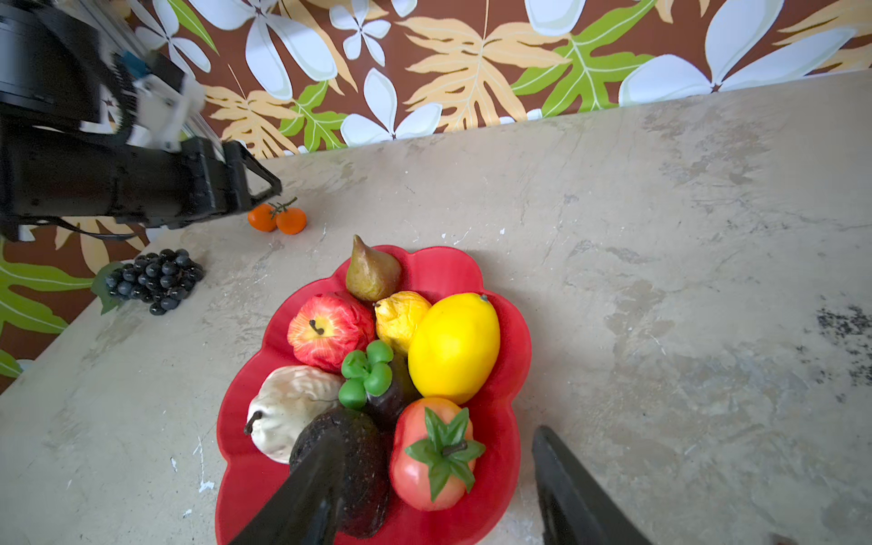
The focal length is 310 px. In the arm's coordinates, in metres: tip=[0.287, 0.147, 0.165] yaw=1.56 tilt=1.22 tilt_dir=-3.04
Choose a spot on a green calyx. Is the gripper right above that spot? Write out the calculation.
Green calyx: pixel (446, 451)
Where the gripper would land: (488, 500)
Error right in the picture ≈ -0.019 m
Error up in the picture ≈ 0.021 m
Picture right, in the arm's axes = (cos(yaw), sin(yaw)) = (cos(1.56), sin(1.56)) = (0.011, 1.000)
Picture up, in the arm's axes = (-sin(yaw), cos(yaw)) = (-1.000, 0.011)
Move = error right × picture right + error up × picture up = -0.019 × (0.011, 1.000) + 0.021 × (-1.000, 0.011) = (-0.021, -0.019) m
Target = tip + move = (0.287, 0.147) + (-0.021, -0.019) = (0.266, 0.128) m
Distance to move = √((-0.021)² + (-0.019)²) = 0.028 m
Lined up (within 0.02 m)? 0.028 ≥ 0.02, so no
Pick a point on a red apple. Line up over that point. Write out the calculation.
Red apple: pixel (331, 328)
Where the gripper would land: (488, 500)
Error right in the picture ≈ -0.111 m
Error up in the picture ≈ 0.112 m
Picture right, in the arm's axes = (cos(yaw), sin(yaw)) = (cos(1.56), sin(1.56)) = (0.011, 1.000)
Picture up, in the arm's axes = (-sin(yaw), cos(yaw)) = (-1.000, 0.011)
Move = error right × picture right + error up × picture up = -0.111 × (0.011, 1.000) + 0.112 × (-1.000, 0.011) = (-0.113, -0.110) m
Target = tip + move = (0.287, 0.147) + (-0.113, -0.110) = (0.174, 0.037) m
Distance to move = √((-0.113)² + (-0.110)²) = 0.158 m
Lined up already (within 0.02 m)? 0.158 ≥ 0.02, so no
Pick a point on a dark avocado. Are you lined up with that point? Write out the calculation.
Dark avocado: pixel (364, 481)
Where the gripper would land: (488, 500)
Error right in the picture ≈ -0.070 m
Error up in the picture ≈ 0.010 m
Picture right, in the arm's axes = (cos(yaw), sin(yaw)) = (cos(1.56), sin(1.56)) = (0.011, 1.000)
Picture up, in the arm's axes = (-sin(yaw), cos(yaw)) = (-1.000, 0.011)
Move = error right × picture right + error up × picture up = -0.070 × (0.011, 1.000) + 0.010 × (-1.000, 0.011) = (-0.011, -0.070) m
Target = tip + move = (0.287, 0.147) + (-0.011, -0.070) = (0.276, 0.077) m
Distance to move = √((-0.011)² + (-0.070)²) = 0.071 m
Lined up (within 0.02 m)? 0.071 ≥ 0.02, so no
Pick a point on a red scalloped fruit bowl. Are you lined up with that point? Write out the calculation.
Red scalloped fruit bowl: pixel (440, 273)
Where the gripper would land: (488, 500)
Error right in the picture ≈ -0.026 m
Error up in the picture ≈ 0.170 m
Picture right, in the arm's axes = (cos(yaw), sin(yaw)) = (cos(1.56), sin(1.56)) = (0.011, 1.000)
Picture up, in the arm's axes = (-sin(yaw), cos(yaw)) = (-1.000, 0.011)
Move = error right × picture right + error up × picture up = -0.026 × (0.011, 1.000) + 0.170 × (-1.000, 0.011) = (-0.170, -0.024) m
Target = tip + move = (0.287, 0.147) + (-0.170, -0.024) = (0.117, 0.123) m
Distance to move = √((-0.170)² + (-0.024)²) = 0.172 m
Lined up (within 0.02 m)? 0.172 ≥ 0.02, so no
